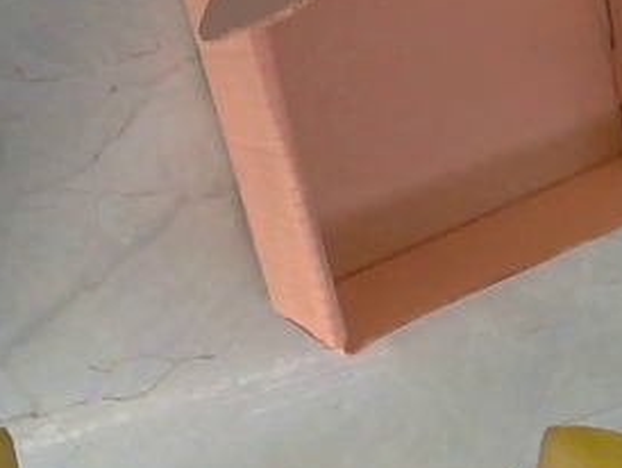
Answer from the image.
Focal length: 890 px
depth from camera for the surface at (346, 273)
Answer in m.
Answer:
0.275
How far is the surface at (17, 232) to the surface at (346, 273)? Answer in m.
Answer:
0.099
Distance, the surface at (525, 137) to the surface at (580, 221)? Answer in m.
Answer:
0.036
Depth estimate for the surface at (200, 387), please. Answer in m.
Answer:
0.262
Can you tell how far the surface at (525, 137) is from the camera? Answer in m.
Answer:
0.299
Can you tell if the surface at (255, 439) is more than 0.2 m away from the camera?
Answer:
Yep.
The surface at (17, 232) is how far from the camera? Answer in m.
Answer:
0.229
